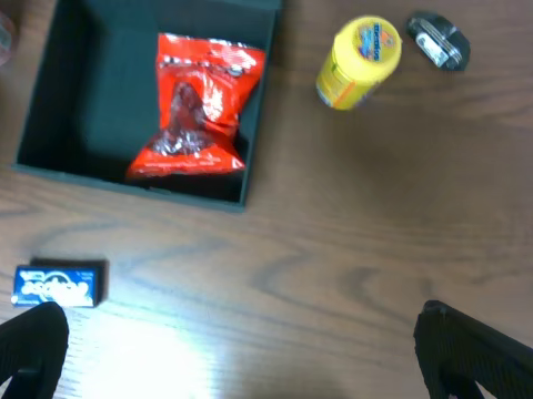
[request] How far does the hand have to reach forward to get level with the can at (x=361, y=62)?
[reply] 249 mm
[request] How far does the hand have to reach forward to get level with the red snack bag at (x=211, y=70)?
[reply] 296 mm
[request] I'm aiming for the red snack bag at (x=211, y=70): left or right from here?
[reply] Left
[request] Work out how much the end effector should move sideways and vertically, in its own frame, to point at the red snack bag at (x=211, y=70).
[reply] Left: 28 mm, then up: 39 mm
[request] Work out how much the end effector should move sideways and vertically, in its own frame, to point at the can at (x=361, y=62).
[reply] Right: 101 mm, then up: 50 mm
